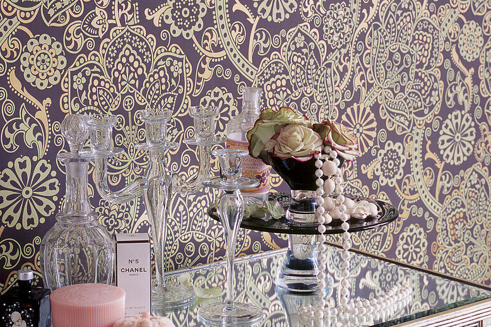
Could you tell me whether the small printed box near (134,271) would fit into a gap 0.23 feet wide? Write 1 for yes and 0 for no.
1

Out of the flower arrangement near (297,136) and the small printed box near (134,271), which has the greater longest dimension?
the flower arrangement

Before I go further, how long is the glass candelabra near (156,182)? Round it.
1 foot

